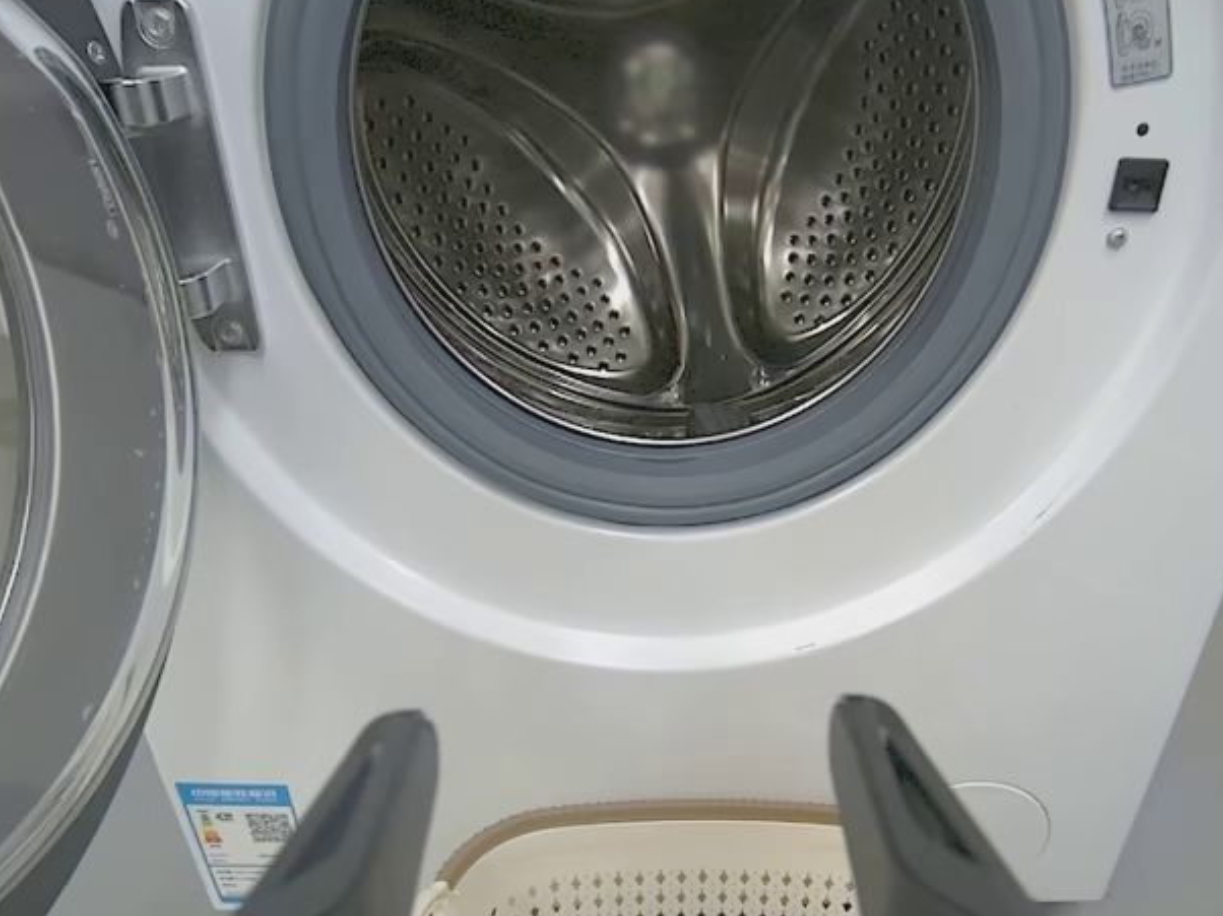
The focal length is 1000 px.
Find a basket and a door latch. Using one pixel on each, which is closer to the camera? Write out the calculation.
Basket: pixel (586, 894), depth ≈ 56.2 cm
Door latch: pixel (161, 96), depth ≈ 36.5 cm
Depths: 36.5 < 56.2
Closer: door latch
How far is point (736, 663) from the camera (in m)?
0.521
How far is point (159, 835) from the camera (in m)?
0.696
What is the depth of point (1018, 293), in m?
0.437
